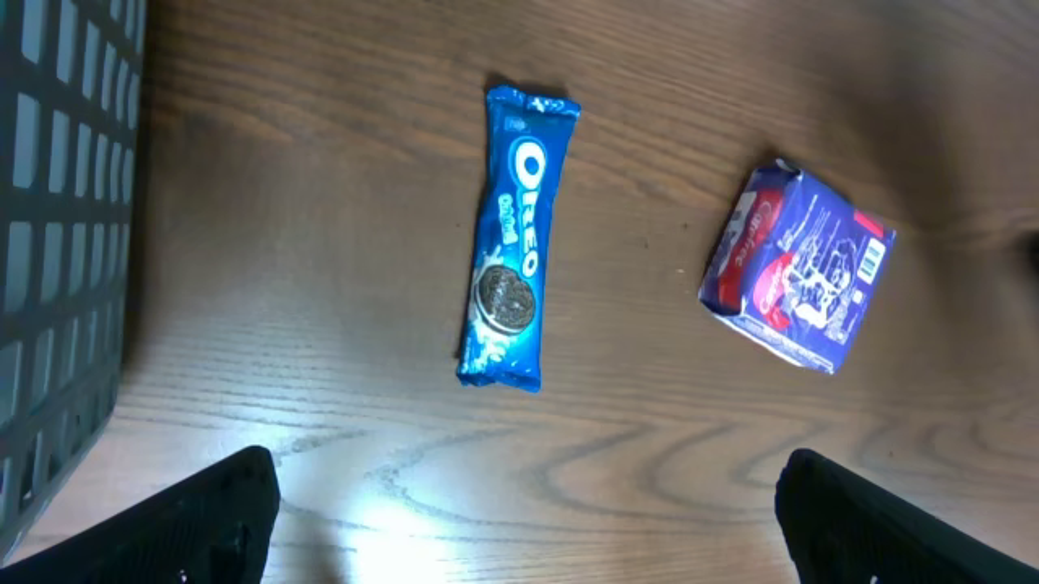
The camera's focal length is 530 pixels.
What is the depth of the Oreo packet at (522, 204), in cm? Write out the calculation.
Actual size ≈ 19.2 cm
Endpoints: (503, 381), (534, 96)
Size in the image = √((534 - 503)² + (381 - 96)²) = 287 px
Distance = focal length · actual size / size in the image = 530 · 19.2 / 287 = 35.5 cm
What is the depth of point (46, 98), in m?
0.16
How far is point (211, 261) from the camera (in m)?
0.31
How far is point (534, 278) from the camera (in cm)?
35.3
